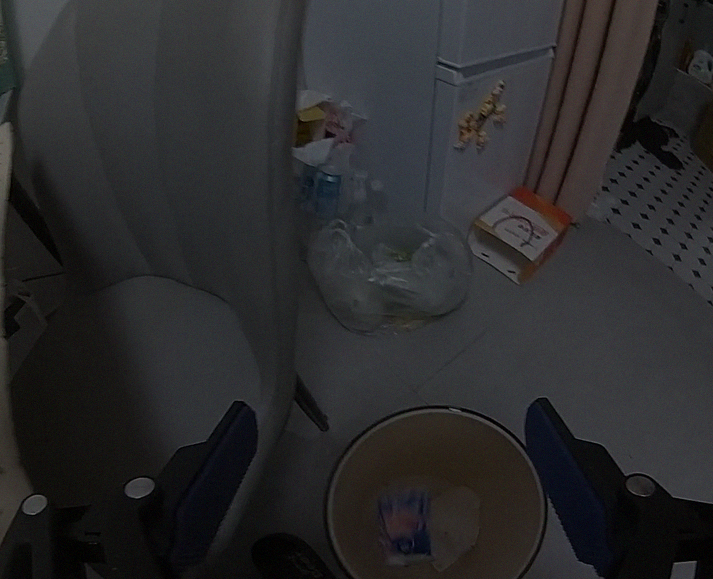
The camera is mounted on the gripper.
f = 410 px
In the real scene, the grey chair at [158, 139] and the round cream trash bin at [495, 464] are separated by 58.1 cm, point to point.
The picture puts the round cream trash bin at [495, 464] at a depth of 47.0 cm.
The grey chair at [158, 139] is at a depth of 42.2 cm.
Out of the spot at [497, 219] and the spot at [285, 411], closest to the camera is the spot at [285, 411].
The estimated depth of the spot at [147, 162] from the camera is 44.4 cm.
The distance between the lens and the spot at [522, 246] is 103.5 cm.
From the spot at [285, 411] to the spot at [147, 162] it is 34.9 cm.
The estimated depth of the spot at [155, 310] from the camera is 52.6 cm.
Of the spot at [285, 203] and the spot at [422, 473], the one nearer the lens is the spot at [285, 203].
